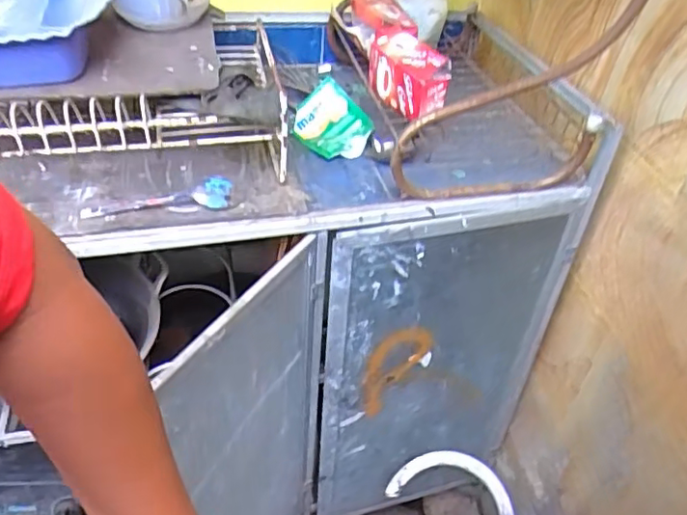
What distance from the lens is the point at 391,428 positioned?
3.069ft

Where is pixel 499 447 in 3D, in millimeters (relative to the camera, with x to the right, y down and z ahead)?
(275, 336, 1071)

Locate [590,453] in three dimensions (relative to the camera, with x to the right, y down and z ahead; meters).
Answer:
(0.337, 0.269, 0.831)

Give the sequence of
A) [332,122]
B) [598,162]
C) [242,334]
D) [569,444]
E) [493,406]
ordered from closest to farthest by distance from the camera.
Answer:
[242,334], [598,162], [332,122], [569,444], [493,406]

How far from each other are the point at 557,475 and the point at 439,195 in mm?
505

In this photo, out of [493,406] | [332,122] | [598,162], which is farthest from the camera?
[493,406]

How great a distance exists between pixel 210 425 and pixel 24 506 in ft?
1.645

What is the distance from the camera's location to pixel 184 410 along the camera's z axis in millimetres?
576

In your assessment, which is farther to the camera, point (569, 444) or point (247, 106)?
point (569, 444)

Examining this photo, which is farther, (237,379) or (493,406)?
(493,406)

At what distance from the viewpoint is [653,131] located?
0.675 m

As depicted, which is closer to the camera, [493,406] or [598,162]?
[598,162]

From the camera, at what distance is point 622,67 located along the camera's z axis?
2.368 ft

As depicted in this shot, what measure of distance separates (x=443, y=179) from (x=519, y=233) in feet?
0.372

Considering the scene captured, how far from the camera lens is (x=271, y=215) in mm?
665

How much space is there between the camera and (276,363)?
2.383 feet

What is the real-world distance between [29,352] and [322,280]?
440mm

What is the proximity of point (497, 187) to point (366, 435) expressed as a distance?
0.435 metres

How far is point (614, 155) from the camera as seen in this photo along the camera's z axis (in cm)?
72.8

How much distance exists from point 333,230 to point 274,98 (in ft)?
0.499

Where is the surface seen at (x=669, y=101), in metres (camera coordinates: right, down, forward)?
(0.348, -0.167, 0.650)

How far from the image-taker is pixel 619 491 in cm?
76.6

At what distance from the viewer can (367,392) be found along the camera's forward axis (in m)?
0.853
